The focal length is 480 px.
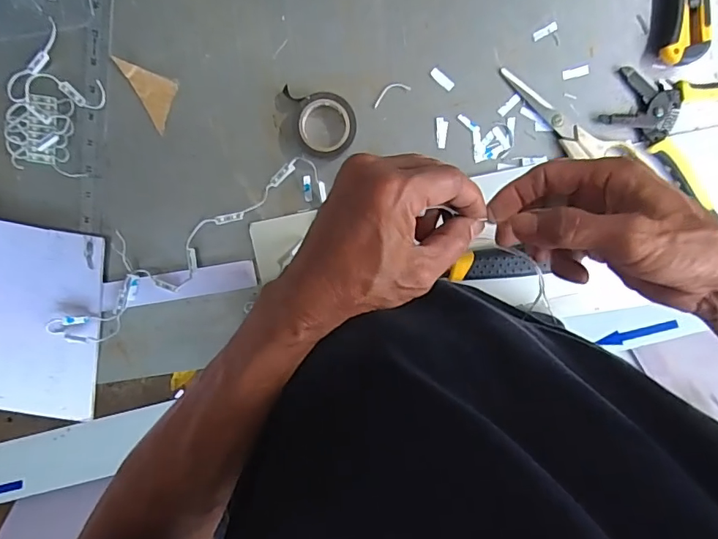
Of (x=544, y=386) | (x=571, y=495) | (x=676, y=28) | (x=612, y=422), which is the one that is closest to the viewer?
(x=571, y=495)

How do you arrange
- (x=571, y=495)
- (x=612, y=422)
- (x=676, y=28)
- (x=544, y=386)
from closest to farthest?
(x=571, y=495), (x=612, y=422), (x=544, y=386), (x=676, y=28)

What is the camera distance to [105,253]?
0.490 meters

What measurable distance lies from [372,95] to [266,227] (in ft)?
0.549

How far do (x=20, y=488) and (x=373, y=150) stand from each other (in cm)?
141.3

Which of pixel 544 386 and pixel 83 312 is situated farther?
pixel 83 312

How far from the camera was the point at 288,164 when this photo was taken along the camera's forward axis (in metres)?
0.474

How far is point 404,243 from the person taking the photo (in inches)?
10.40

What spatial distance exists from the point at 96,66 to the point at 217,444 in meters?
0.385

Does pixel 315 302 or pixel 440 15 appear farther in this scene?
pixel 440 15

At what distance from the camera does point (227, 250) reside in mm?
490

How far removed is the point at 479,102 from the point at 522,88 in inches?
1.72

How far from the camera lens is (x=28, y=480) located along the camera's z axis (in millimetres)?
1293

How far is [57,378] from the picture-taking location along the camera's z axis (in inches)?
20.00

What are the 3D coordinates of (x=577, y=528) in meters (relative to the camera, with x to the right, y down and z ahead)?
(0.088, 0.104, 0.195)

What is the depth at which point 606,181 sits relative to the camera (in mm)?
286

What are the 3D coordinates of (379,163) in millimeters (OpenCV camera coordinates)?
(11, -58, 263)

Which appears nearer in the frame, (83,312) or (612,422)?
(612,422)

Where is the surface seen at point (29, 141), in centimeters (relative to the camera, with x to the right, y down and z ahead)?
(-31.7, -12.3, 46.6)

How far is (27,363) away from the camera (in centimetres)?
50.5

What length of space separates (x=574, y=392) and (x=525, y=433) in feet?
0.166

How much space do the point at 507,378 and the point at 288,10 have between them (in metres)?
0.388

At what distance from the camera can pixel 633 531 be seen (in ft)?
0.628
